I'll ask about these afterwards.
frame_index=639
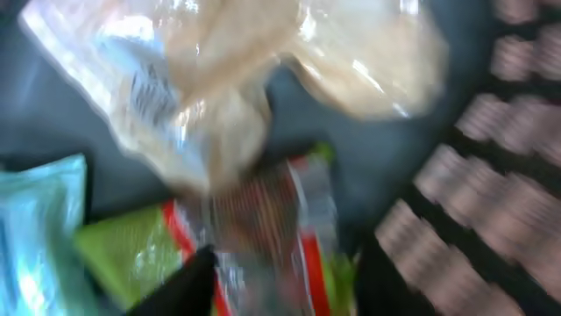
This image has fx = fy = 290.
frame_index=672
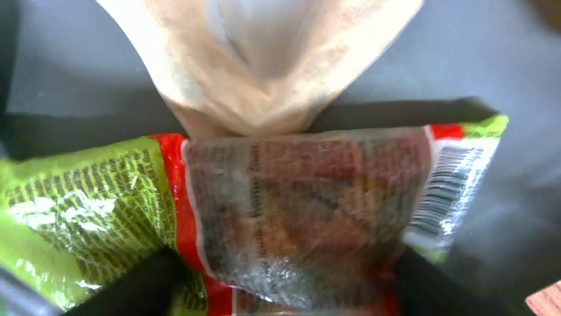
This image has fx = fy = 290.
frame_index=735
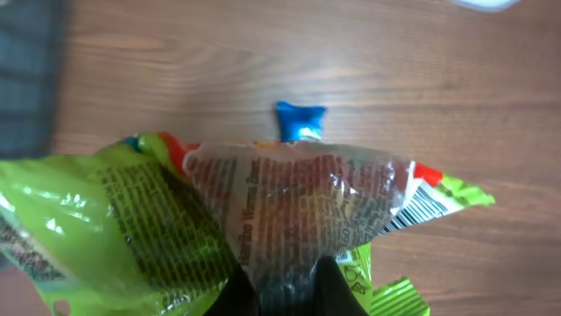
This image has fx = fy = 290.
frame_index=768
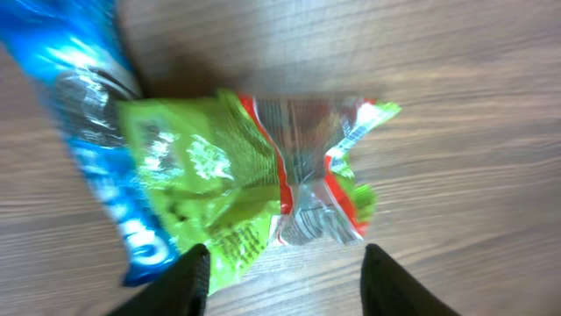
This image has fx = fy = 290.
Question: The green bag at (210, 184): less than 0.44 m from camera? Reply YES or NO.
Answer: YES

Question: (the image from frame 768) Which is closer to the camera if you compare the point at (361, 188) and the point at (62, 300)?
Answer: point at (361, 188)

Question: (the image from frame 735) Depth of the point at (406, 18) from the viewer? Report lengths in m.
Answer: 0.357

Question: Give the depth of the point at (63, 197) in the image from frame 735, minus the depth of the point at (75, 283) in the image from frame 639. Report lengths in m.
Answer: -0.086

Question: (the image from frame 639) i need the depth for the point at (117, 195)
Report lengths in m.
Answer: 0.185

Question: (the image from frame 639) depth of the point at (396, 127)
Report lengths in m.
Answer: 0.188

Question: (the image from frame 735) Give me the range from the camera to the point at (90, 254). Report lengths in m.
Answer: 0.084

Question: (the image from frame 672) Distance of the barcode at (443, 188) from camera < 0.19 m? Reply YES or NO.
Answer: YES

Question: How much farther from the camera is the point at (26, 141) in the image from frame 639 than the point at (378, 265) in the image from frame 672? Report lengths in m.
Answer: 0.096

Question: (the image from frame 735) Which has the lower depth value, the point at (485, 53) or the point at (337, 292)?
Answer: point at (337, 292)

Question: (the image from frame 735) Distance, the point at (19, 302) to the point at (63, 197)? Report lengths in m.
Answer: 0.422

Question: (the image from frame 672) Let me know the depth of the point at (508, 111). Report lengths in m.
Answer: 0.086

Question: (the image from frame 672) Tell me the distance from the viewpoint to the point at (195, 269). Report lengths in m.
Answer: 0.077

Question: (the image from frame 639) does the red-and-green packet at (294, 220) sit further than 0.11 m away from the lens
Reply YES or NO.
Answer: YES

